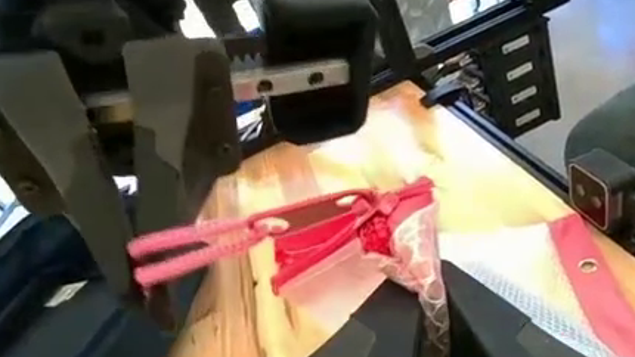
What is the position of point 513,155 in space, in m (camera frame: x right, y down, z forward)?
(0.196, -0.023, 0.459)

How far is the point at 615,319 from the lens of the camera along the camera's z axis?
0.911ft

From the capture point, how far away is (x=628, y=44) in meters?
1.777

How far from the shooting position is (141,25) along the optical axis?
0.582ft

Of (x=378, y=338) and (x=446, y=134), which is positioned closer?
(x=378, y=338)

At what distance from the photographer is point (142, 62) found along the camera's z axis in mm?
160

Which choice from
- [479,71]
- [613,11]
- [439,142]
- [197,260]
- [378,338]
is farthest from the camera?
[613,11]

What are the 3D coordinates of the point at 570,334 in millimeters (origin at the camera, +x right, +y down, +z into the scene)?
(160, 99, 280)

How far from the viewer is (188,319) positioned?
481mm

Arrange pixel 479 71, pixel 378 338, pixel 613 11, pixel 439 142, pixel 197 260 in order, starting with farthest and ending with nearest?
pixel 613 11, pixel 479 71, pixel 439 142, pixel 197 260, pixel 378 338

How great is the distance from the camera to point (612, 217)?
30.7 centimetres

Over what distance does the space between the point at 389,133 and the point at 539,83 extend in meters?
0.318

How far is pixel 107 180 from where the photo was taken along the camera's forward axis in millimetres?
144

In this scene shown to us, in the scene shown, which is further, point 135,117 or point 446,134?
point 446,134

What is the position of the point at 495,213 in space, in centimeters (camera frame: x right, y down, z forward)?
(15.7, 3.0, 40.4)

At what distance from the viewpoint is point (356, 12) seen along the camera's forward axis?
18.3 cm

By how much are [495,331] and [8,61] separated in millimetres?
154

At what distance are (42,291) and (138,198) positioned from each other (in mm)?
564

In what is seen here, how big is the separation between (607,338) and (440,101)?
1.307 feet

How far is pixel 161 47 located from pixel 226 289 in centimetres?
36.6

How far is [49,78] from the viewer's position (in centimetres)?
15.4

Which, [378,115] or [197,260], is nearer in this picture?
[197,260]

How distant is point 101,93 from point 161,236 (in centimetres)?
7.4
